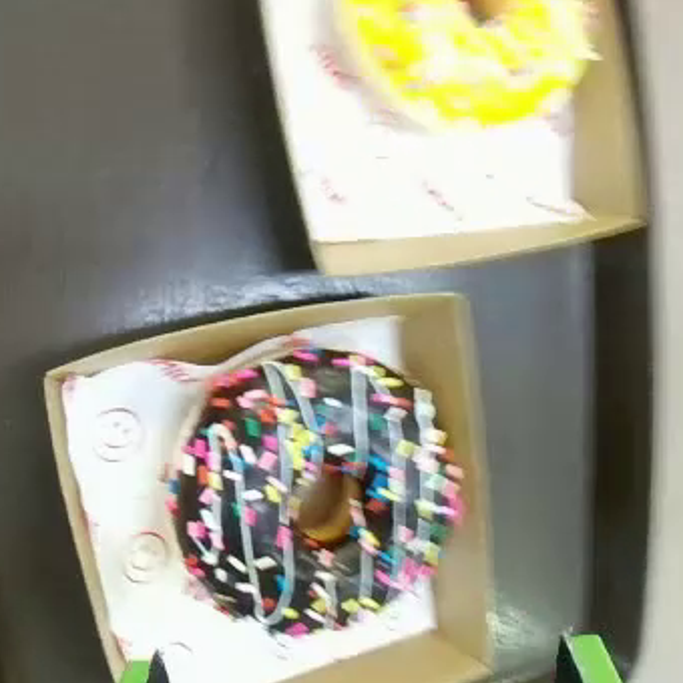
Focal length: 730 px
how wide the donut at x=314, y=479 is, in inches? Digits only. 3.6
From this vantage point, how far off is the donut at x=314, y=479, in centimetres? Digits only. 23.1
